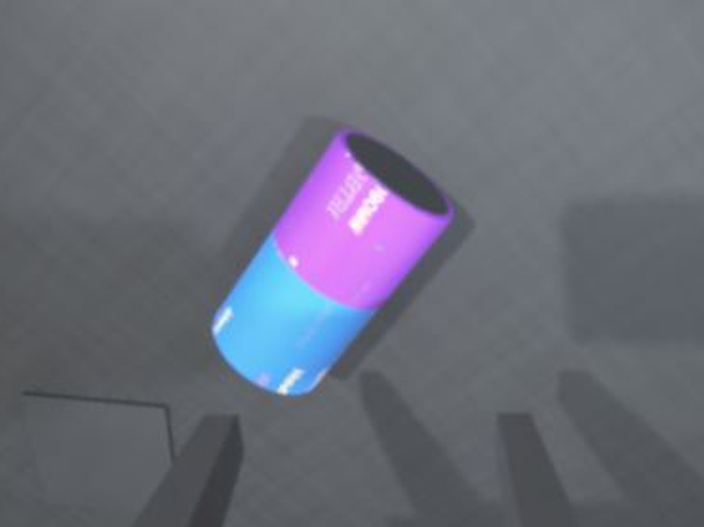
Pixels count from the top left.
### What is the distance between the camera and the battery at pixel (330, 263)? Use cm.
Roughly 14.5 centimetres.

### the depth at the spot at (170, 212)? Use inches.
Roughly 7.1 inches.

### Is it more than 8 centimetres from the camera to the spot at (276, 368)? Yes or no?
Yes.

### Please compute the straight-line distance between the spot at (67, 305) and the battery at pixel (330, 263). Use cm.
Roughly 9.8 centimetres.

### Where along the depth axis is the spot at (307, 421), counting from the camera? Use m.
Roughly 0.206 metres.

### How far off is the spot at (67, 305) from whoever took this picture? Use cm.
Roughly 19.8 centimetres.

